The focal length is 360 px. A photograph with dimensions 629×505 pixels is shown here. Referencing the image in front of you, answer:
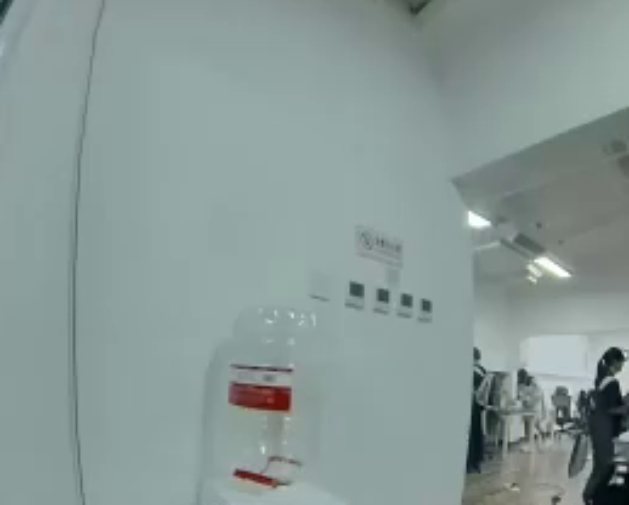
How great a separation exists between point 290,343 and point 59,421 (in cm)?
59.4

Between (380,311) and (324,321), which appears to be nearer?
(324,321)

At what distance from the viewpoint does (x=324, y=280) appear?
1227 mm

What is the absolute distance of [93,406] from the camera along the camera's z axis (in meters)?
0.719

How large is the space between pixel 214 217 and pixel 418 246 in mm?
888

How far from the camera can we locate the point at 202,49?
119.8 centimetres

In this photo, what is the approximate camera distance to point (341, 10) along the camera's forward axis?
173.1cm

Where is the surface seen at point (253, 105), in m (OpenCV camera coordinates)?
(-0.192, -0.509, 1.249)

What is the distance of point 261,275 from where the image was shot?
1093 mm

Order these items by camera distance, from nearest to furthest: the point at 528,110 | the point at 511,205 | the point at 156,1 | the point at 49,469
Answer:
the point at 49,469
the point at 156,1
the point at 528,110
the point at 511,205

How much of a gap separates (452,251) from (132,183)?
1.382 m

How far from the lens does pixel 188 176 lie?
1038mm

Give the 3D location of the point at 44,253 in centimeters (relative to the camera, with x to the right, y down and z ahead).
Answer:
(-65.0, -2.4, 75.0)

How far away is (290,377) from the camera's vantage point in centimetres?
79.0

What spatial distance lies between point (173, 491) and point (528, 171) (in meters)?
1.960

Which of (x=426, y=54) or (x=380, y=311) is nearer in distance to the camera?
(x=380, y=311)

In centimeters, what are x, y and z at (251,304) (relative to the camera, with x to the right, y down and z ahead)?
(-18.1, 15.0, 105.1)

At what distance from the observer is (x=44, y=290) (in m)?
0.727

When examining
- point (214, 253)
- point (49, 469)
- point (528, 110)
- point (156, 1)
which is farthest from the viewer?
point (528, 110)

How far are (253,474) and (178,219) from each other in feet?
2.329

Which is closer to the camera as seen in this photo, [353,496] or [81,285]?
[81,285]

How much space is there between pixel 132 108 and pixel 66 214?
0.390m

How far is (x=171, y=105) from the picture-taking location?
1.069m
